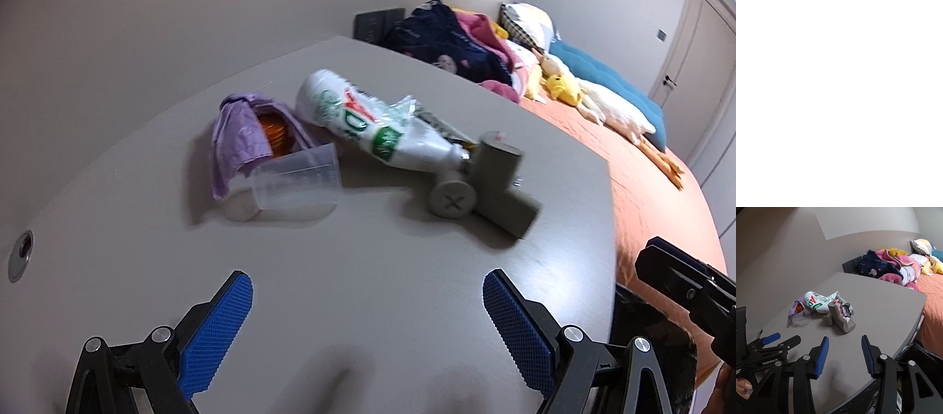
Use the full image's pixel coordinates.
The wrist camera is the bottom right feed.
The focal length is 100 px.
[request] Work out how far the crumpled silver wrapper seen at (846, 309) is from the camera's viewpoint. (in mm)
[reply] 247
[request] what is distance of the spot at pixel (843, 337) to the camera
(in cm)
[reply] 22.3
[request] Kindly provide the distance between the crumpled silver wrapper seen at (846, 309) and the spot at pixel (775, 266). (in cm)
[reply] 41.2
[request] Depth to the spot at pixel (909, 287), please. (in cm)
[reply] 52.9
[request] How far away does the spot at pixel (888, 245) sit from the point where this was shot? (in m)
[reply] 0.719
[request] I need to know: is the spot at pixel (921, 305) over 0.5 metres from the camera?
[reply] no
